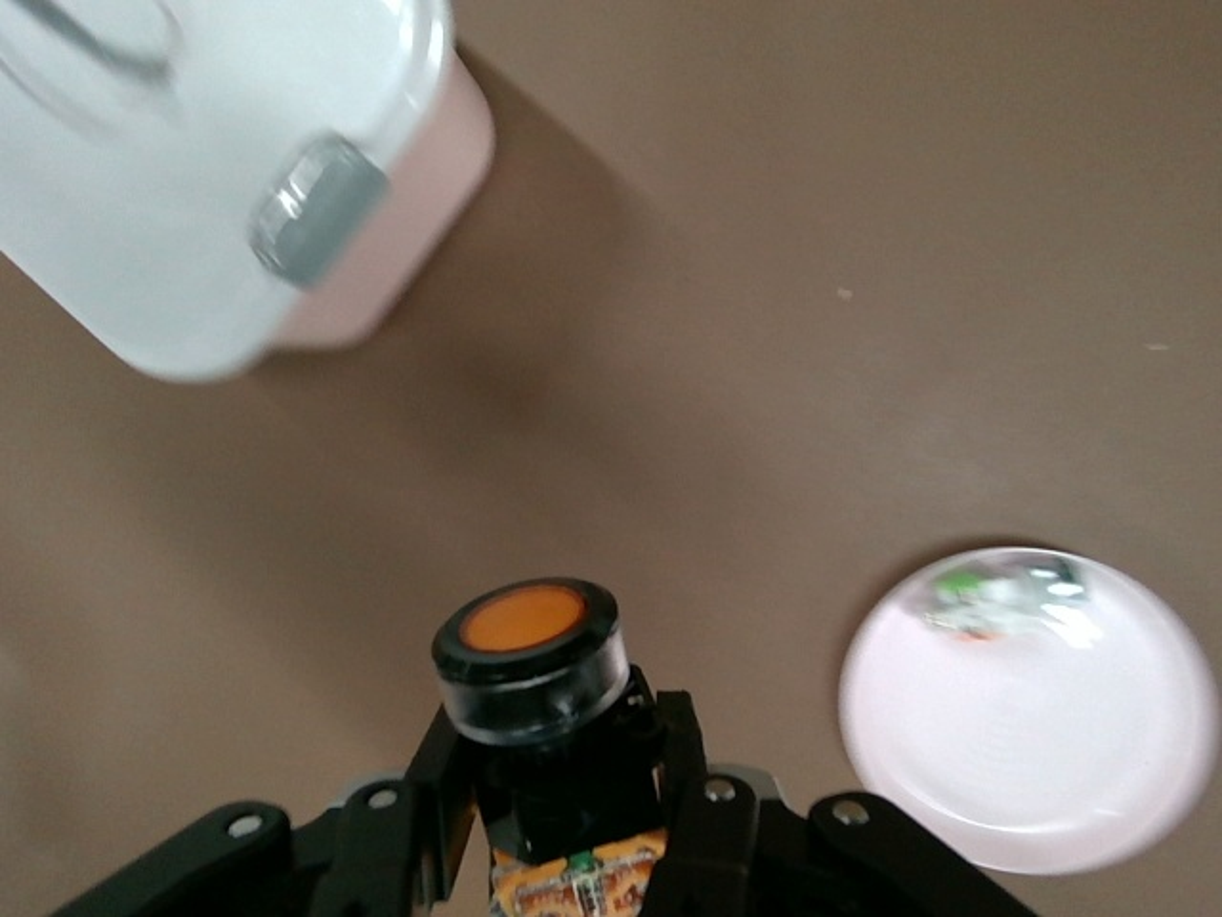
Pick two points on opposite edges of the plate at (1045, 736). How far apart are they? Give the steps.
Physical span ≈ 20.1 cm
Edge pixels: (882, 600), (1185, 814)
Span in pixels = √((1185 - 882)² + (814 - 600)²) = 371 px
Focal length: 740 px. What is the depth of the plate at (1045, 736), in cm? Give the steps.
Depth = focal length × physical span / span in pixels = 740 × 20.1 / 371 = 40.1 cm
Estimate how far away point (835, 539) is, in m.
0.437
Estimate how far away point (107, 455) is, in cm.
53.2
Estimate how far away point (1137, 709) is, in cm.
40.3
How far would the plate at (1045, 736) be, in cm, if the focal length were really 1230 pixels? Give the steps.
Depth = focal length × physical span / span in pixels = 1230 × 20.1 / 371 = 66.6 cm
